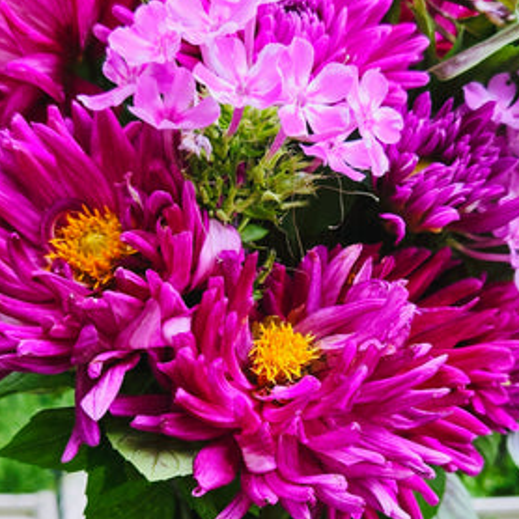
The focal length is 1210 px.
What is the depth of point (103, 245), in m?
0.407
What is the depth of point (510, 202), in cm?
41.9
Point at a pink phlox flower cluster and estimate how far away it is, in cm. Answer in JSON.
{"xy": [269, 51], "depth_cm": 39.2}
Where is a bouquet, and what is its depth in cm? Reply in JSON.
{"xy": [282, 183], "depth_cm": 40.7}
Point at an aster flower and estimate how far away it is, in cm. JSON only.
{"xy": [338, 383], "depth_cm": 39.6}
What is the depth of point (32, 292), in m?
0.399
